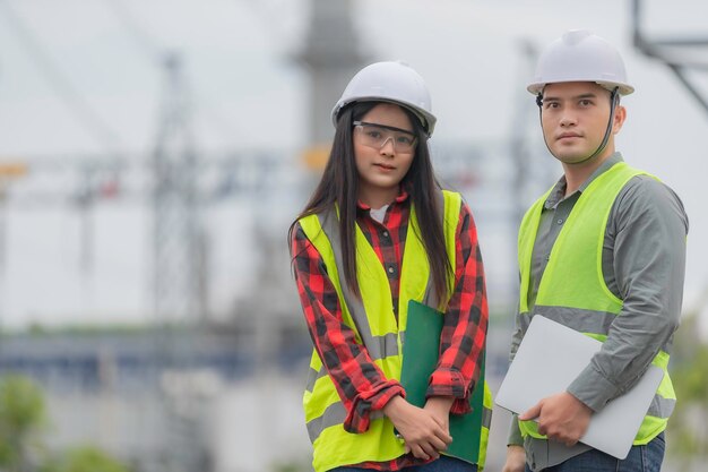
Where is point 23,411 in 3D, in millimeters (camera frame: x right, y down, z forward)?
(-6938, 3677, 59305)

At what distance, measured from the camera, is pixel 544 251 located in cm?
578

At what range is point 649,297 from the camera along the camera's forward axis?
5187 millimetres

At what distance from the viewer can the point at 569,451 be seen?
5.42m

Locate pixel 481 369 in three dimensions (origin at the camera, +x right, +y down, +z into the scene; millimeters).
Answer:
(268, 281, 5950)

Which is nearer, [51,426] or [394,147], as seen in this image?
[394,147]

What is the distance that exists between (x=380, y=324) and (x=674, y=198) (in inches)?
30.5

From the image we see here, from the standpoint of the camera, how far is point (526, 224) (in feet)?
19.8

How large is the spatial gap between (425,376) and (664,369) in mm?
615

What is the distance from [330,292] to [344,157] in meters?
0.36

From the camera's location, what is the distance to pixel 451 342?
5.84 meters

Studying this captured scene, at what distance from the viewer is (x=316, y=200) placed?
6.17 m

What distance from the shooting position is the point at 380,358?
582cm

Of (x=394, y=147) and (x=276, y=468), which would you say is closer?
(x=394, y=147)

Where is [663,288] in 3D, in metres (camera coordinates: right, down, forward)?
(0.57, 0.10, 5.20)

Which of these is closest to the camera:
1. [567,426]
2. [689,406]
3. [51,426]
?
[567,426]

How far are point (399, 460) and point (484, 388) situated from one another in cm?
33

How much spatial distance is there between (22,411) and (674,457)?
16660 mm

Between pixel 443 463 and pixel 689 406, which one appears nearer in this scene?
pixel 443 463

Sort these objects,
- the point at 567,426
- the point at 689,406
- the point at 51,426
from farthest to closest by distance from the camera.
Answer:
1. the point at 51,426
2. the point at 689,406
3. the point at 567,426

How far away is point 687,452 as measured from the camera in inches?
1815

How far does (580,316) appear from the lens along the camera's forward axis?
5.51 metres

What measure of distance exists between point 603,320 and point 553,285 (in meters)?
0.22
